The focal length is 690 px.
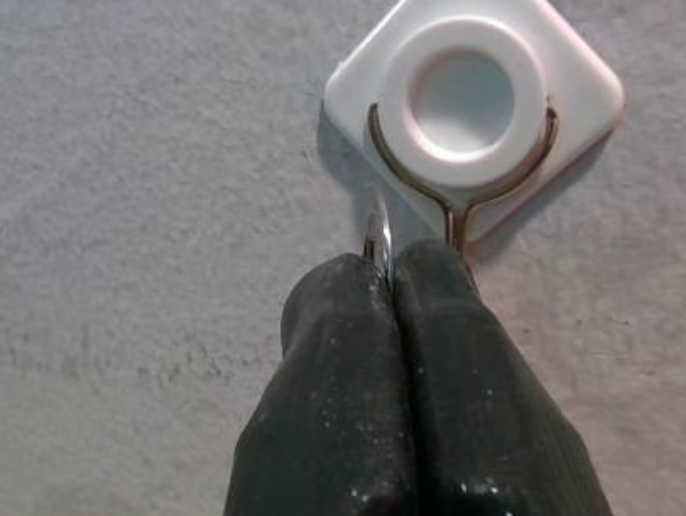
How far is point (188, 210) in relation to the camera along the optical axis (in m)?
0.15

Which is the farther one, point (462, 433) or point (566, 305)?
point (566, 305)

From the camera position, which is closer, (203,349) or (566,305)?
(566,305)

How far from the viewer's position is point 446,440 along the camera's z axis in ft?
0.20

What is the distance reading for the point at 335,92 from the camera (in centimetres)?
12.6

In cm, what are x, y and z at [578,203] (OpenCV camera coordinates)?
(4.1, -0.9, 12.1)

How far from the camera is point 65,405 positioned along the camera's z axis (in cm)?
17.5

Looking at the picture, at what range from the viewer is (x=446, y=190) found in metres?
0.12

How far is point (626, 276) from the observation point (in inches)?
4.83

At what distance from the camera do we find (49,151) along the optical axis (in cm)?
15.2

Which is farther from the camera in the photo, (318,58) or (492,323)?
(318,58)

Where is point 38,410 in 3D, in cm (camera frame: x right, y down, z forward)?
(-8.1, 4.0, 17.8)

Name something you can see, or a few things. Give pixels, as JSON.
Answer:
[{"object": "thin silver metal key ring", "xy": [377, 229]}]

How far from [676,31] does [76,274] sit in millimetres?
134

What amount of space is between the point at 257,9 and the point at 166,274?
0.203 feet

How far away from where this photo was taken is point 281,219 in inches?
5.55

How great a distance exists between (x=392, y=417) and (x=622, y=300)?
7.7 cm
